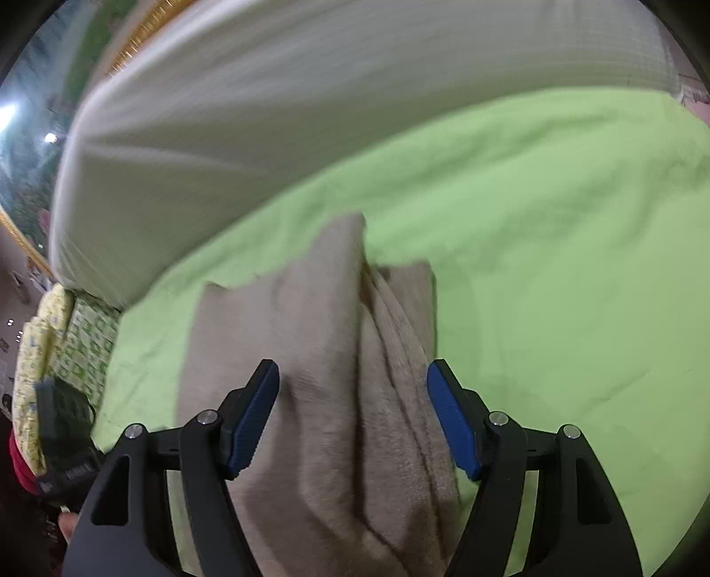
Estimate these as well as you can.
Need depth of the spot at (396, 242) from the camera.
8.3 inches.
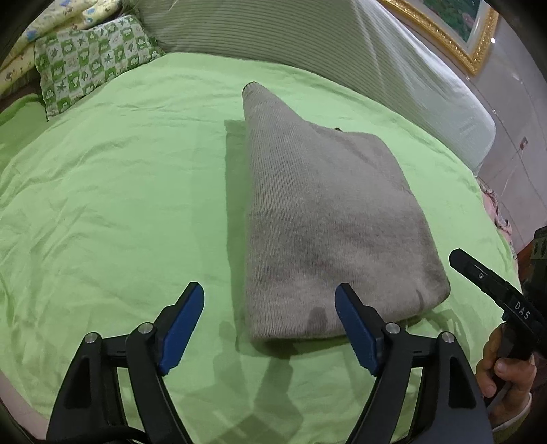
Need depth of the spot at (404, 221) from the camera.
7.6 inches.
